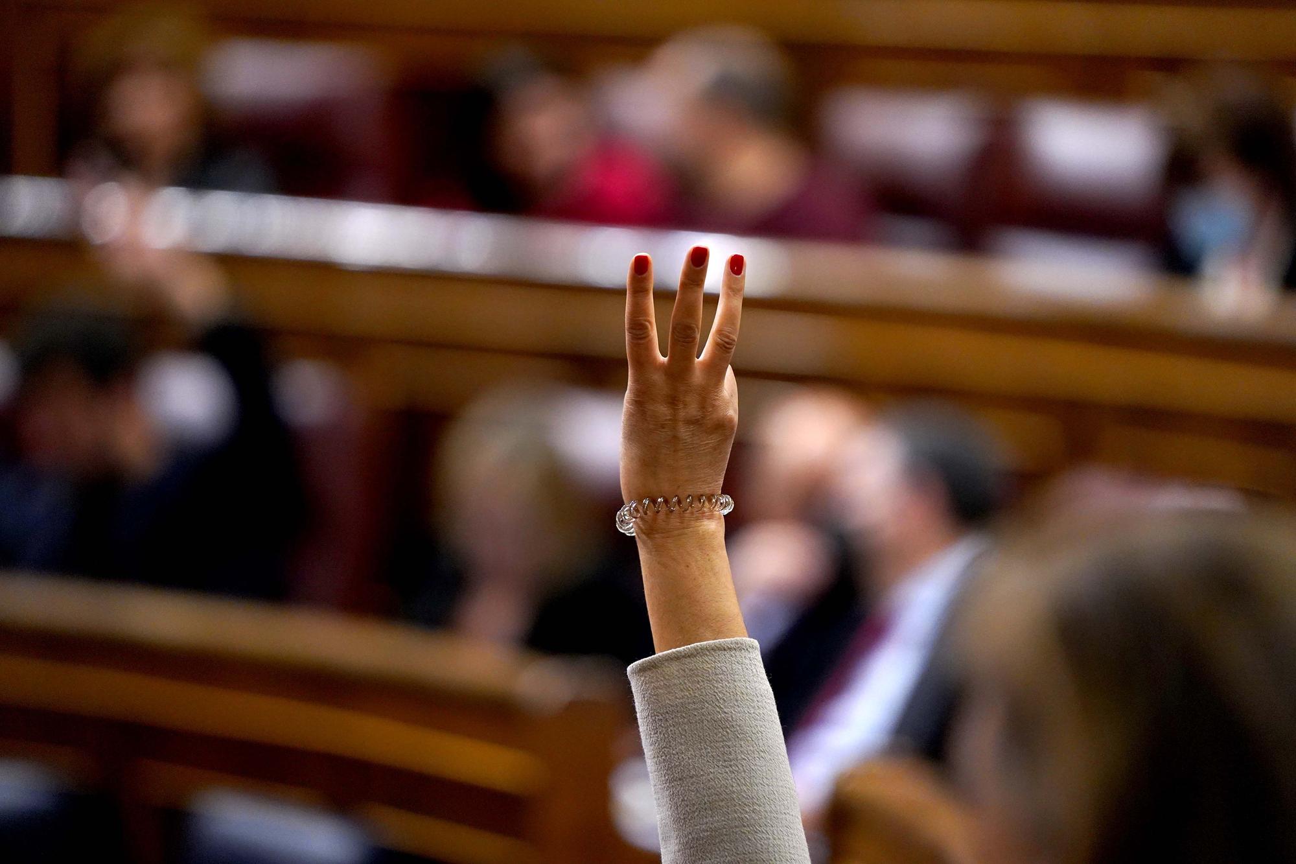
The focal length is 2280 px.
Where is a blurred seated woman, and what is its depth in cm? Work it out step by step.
Pixel: (526, 528)
Endpoints: (513, 388), (539, 650)
Span in the image = sqrt((539 - 513)**2 + (650 - 388)**2) = 263 px
Physical span ~ 41.8 cm
Distance from the camera = focal length * physical span / span in the image = 2280 * 41.8 / 263 = 362.4 cm
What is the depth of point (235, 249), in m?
4.359
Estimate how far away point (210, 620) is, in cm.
313.9
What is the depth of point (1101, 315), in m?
3.789
